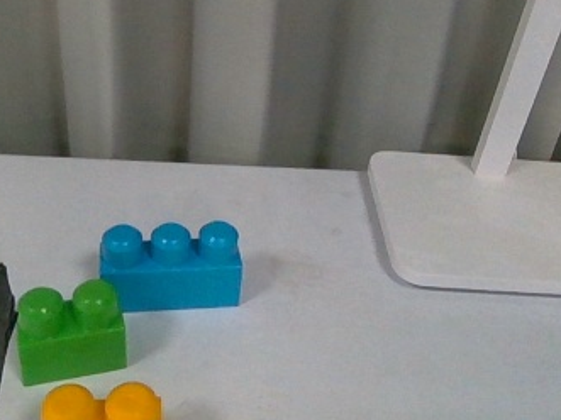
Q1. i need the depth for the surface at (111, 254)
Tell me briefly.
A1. Looks like 17.3 in.

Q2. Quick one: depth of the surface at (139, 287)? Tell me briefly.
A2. 17.9 in from the camera.

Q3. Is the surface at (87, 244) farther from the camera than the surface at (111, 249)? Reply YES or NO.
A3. YES

